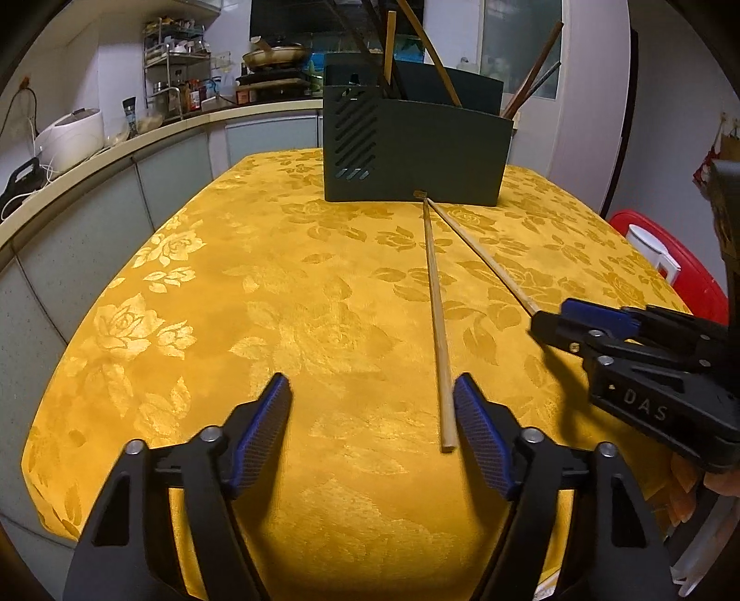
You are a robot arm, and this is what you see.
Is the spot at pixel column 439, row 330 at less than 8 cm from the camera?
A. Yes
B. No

B. No

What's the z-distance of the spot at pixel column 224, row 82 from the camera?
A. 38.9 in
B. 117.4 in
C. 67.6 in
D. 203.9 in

A. 38.9 in

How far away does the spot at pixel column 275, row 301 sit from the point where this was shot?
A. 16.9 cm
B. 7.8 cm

A. 16.9 cm

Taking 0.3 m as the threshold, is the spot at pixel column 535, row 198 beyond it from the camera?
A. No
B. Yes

B. Yes

